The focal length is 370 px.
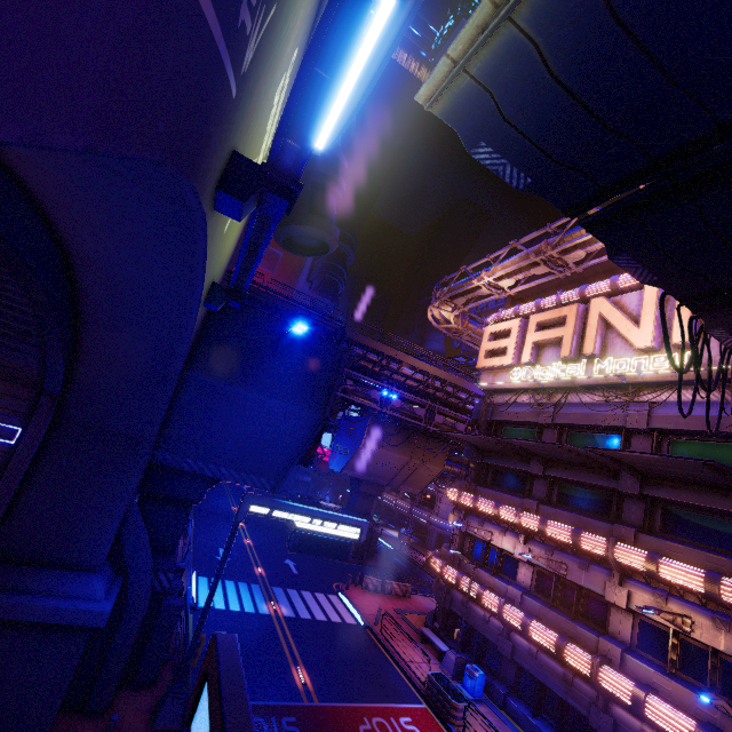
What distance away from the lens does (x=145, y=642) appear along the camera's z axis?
13102 millimetres

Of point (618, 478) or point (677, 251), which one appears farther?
point (618, 478)

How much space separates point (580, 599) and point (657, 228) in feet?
57.6

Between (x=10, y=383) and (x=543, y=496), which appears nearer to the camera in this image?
(x=10, y=383)

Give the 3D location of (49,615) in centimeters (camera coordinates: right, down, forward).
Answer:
(-808, 639, 935)

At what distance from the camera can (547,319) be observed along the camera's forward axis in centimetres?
2244

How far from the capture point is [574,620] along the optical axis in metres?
17.0

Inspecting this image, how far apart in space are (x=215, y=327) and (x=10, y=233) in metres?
6.71

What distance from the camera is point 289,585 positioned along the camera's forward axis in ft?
84.7

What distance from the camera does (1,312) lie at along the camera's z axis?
8.44m

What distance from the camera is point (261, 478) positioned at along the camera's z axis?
1505cm

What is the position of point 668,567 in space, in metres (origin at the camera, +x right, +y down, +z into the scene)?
(11.45, 7.64, 13.85)

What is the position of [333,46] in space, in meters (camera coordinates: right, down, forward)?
(-0.33, -3.22, 3.68)

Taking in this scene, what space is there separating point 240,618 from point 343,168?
22.8 meters

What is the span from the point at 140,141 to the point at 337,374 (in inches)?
475

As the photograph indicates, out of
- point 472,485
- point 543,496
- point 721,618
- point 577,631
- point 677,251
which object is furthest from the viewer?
point 472,485

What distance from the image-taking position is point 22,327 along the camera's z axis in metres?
8.78

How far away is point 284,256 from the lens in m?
76.4

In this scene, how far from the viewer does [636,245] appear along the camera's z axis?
7883 mm

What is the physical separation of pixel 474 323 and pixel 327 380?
85.1ft

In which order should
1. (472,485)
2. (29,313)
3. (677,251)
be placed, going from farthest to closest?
1. (472,485)
2. (29,313)
3. (677,251)

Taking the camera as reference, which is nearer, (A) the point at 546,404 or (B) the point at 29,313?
(B) the point at 29,313

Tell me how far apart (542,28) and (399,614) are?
3057cm
